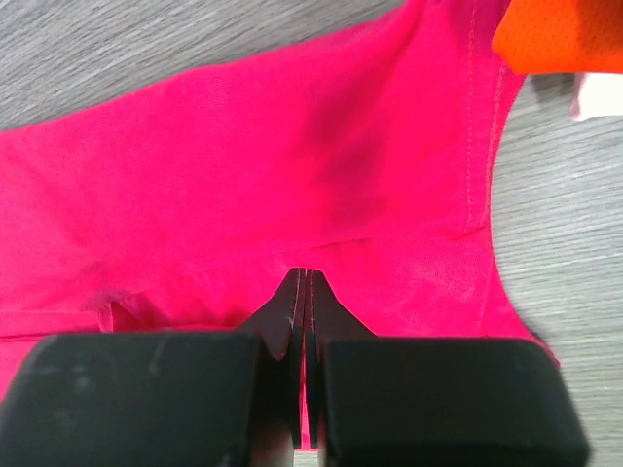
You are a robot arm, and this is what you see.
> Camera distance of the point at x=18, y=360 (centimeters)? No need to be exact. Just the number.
29
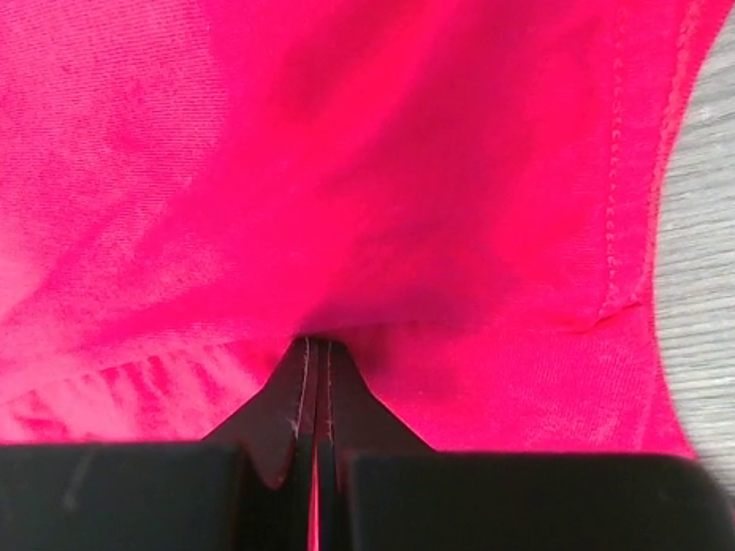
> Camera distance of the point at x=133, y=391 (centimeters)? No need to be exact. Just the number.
16
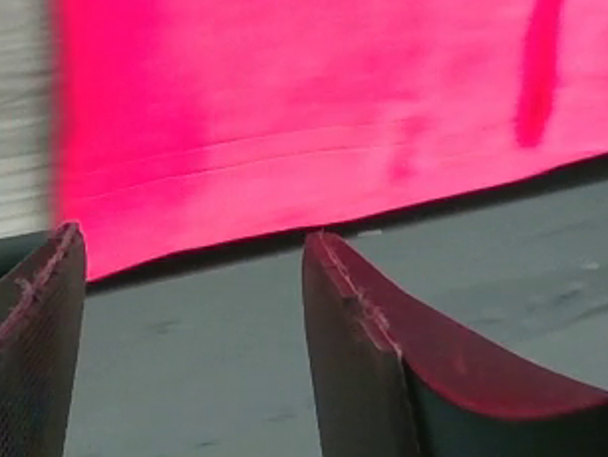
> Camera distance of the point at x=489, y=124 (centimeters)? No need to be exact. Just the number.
24
